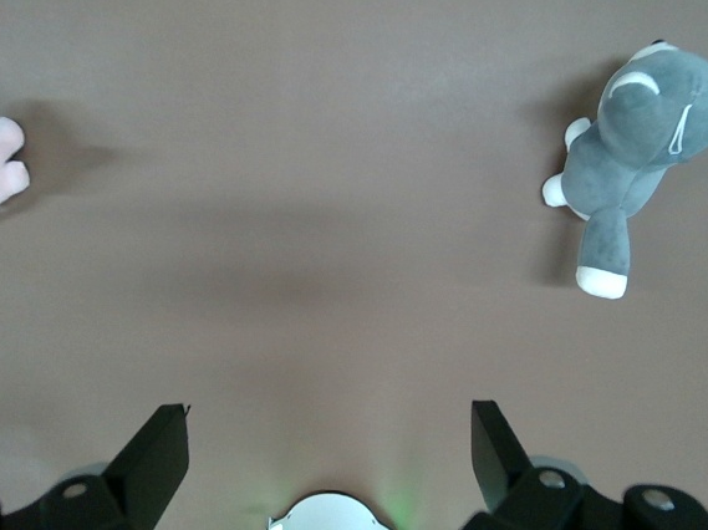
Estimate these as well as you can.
- fingertip offset to the puppy plush at pixel (666, 106): Right by 12 inches / up by 6 inches / forward by 12 inches
